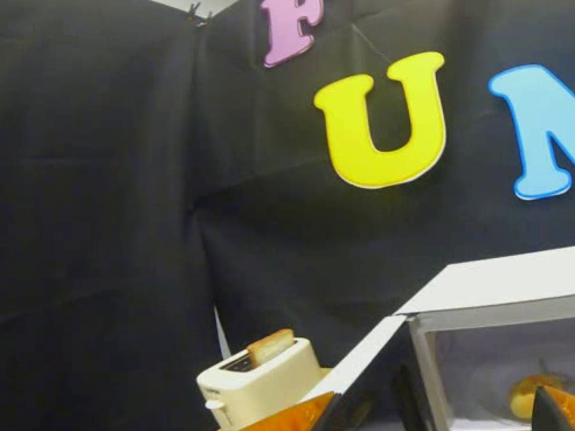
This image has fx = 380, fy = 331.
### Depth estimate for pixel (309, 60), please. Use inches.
37.9 inches

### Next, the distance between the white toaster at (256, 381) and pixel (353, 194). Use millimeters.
509 millimeters

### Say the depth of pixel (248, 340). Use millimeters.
1050 millimeters

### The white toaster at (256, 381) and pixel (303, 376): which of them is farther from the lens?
pixel (303, 376)

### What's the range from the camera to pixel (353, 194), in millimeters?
854 millimeters

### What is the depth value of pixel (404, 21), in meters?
0.788 meters

